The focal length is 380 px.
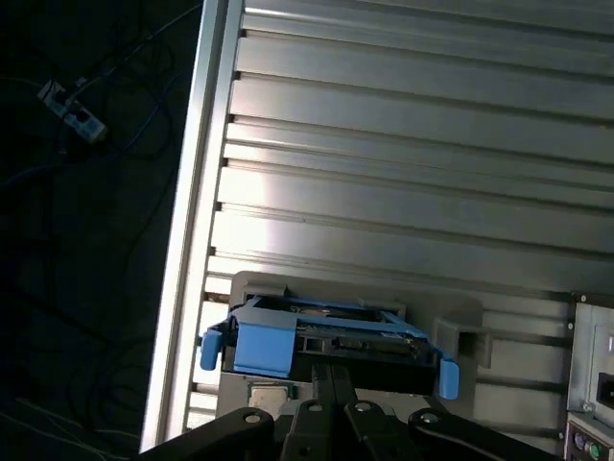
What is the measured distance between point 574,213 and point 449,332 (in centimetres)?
16.3

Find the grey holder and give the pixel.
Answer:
(460,332)

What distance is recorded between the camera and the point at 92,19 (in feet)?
3.878

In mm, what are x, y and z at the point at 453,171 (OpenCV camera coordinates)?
(130, -57, 336)

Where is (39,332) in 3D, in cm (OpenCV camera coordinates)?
(-81.4, 29.6, 114.3)

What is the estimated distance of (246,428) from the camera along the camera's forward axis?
0.324 ft

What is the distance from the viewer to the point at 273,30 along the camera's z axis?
1.120 feet

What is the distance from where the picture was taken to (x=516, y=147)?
33.7 cm

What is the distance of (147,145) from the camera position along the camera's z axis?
116.9 centimetres

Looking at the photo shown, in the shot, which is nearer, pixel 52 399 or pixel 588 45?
pixel 588 45

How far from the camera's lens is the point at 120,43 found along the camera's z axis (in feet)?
3.872

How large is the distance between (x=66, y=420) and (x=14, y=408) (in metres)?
0.161

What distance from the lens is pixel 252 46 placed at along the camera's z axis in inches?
13.41

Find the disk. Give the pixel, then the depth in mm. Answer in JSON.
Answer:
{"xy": [317, 332], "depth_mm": 185}

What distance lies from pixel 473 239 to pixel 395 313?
0.107 m

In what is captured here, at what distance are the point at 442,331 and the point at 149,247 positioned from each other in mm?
1033

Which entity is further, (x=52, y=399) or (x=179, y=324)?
(x=52, y=399)

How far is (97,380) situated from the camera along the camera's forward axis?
3.755 feet

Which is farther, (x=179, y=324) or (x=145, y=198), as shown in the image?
(x=145, y=198)
